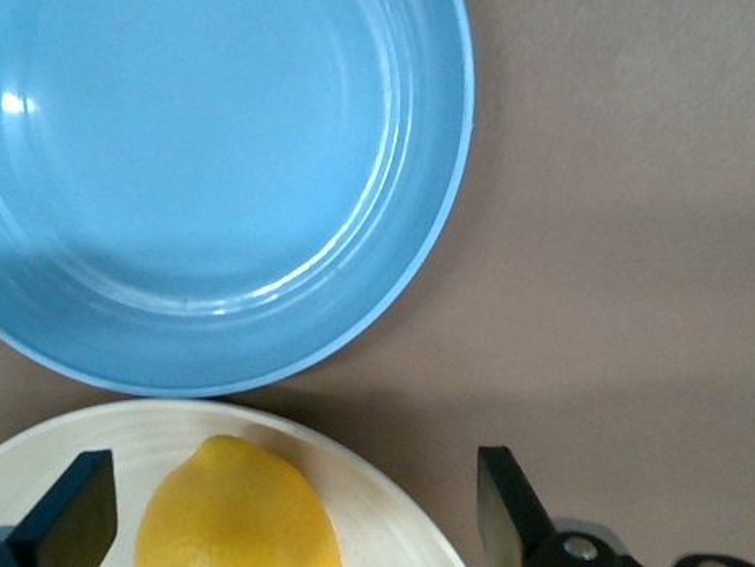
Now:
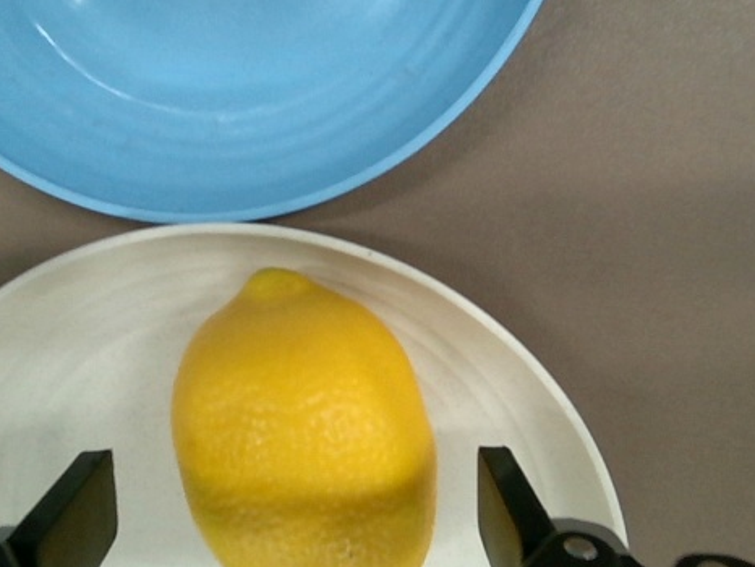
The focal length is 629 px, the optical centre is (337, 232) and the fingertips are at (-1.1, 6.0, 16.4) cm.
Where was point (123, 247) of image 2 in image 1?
[102, 412]
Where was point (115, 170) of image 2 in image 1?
[101, 342]
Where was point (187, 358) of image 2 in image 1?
[147, 513]
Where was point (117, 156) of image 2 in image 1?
[104, 327]
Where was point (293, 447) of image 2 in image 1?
out of view
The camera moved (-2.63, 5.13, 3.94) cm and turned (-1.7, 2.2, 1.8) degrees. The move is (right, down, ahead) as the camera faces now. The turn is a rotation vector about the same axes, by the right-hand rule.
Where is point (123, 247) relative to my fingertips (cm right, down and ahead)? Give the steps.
Same point in image 1: (102, 412)
Lens distortion: small
Corrected for the turn = (102, 412) rotated by (1.7, -2.2, -1.8) degrees = (82, 402)
Disparity in y = 402 − 247 = 155 px
Pixels from centre = 402 − 232 = 170 px
Depth = (focal length × move down − pixels from centre × move ahead) ÷ disparity = (629 × 5.13 − 170 × 3.94) ÷ 155 = (3226.77 − 669.8) ÷ 155 = 2556.97 ÷ 155 = 16.5 cm
Right of the camera = (x − centre x) × depth ÷ focal length = (123 − 337) × 16.5 ÷ 629 = -5.6 cm
Down from the camera = (y − centre y) × depth ÷ focal length = (247 − 232) × 16.5 ÷ 629 = 0.4 cm
Offset = (right, down, depth) − fingertips = (-5.6, 0.4, 16.5) − (-1.1, 6.0, 16.4) = (-4.5, -5.6, 0.1) cm
If I closed now, would that point be between the fingertips? no
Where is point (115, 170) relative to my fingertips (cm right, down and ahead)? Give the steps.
Same point in image 1: (101, 342)
Lens distortion: small
Corrected for the turn = (101, 342) rotated by (1.7, -2.2, -1.8) degrees = (78, 332)
Disparity in y = 332 − 170 = 162 px
Pixels from centre = 332 − 232 = 100 px
Depth = (focal length × move down − pixels from centre × move ahead) ÷ disparity = (629 × 5.13 − 100 × 3.94) ÷ 162 = (3226.77 − 394) ÷ 162 = 2832.77 ÷ 162 = 17.5 cm
Right of the camera = (x − centre x) × depth ÷ focal length = (115 − 337) × 17.5 ÷ 629 = -6.2 cm
Down from the camera = (y − centre y) × depth ÷ focal length = (170 − 232) × 17.5 ÷ 629 = -1.7 cm
Offset = (right, down, depth) − fingertips = (-6.2, -1.7, 17.5) − (-1.1, 6.0, 16.4) = (-5.1, -7.7, 1.1) cm
If I closed now, would that point be between the fingertips? no
